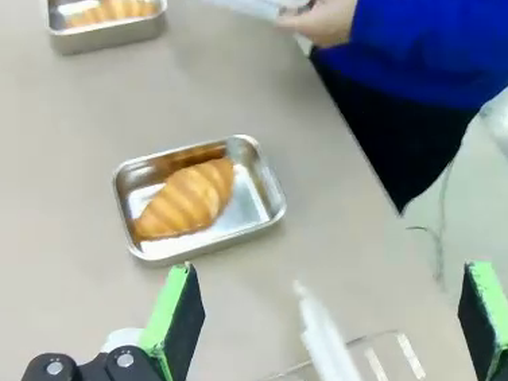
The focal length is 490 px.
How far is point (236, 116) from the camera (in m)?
0.679
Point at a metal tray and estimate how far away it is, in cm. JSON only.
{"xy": [258, 206], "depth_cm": 60.8}
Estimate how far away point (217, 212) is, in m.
0.575
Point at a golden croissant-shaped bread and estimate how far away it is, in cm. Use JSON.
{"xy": [194, 194], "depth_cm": 55.7}
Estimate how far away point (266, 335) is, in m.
0.514
